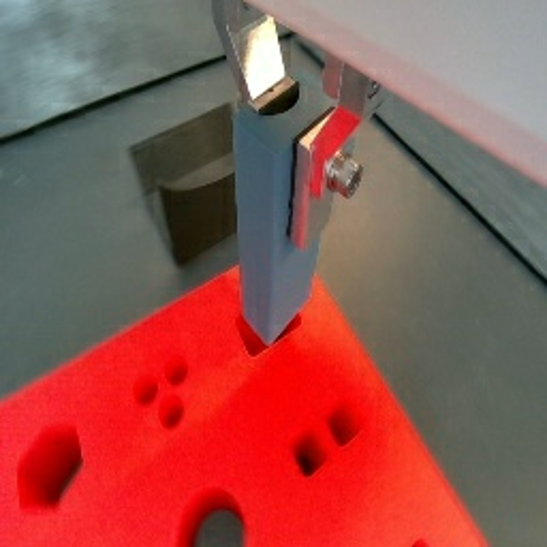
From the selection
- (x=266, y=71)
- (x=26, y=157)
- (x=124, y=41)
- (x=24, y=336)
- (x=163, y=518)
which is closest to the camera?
(x=266, y=71)

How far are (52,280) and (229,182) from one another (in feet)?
0.573

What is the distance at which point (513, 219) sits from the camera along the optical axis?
1.086 feet

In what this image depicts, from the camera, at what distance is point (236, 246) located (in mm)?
325

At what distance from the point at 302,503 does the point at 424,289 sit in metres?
0.198

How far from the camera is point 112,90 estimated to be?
0.427m

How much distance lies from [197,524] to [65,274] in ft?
0.684

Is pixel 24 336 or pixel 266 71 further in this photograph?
pixel 24 336

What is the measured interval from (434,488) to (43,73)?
0.493 meters

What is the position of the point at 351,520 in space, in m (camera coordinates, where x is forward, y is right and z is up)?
(0.176, 0.045, -0.097)

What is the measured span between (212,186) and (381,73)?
227mm

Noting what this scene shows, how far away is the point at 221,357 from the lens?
217mm

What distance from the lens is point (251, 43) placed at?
117 mm

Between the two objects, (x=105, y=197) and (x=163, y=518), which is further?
(x=105, y=197)

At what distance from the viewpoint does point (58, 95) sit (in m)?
0.403

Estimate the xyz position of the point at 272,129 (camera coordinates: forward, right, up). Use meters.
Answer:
(0.120, 0.002, 0.039)

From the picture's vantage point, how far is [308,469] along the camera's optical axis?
0.215 m

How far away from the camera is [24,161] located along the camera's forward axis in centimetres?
37.4

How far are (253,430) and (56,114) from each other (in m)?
0.392

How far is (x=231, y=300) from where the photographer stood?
0.238m

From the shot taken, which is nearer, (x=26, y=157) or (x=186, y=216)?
(x=186, y=216)

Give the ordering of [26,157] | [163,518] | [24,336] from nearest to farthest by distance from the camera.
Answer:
[163,518] → [24,336] → [26,157]

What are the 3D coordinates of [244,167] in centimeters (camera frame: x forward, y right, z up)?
(13.0, -0.9, 3.2)
